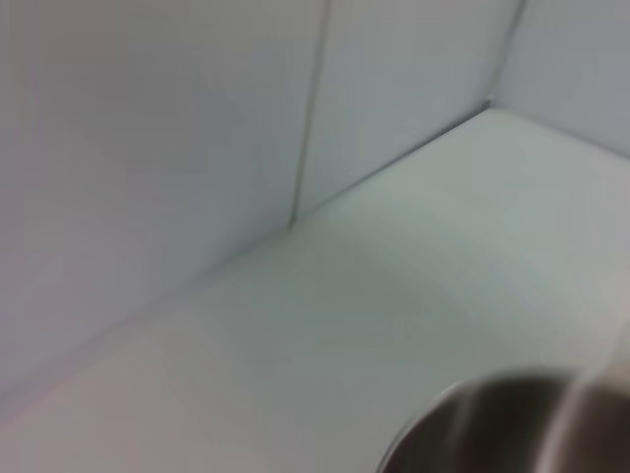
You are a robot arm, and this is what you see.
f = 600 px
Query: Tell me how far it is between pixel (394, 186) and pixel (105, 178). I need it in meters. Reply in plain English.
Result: ~0.313 meters
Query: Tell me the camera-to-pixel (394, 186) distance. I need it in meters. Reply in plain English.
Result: Maybe 0.587 meters.
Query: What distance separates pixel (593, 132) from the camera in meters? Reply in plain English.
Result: 0.732 meters.
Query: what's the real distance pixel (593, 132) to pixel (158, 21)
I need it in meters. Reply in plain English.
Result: About 0.592 meters.
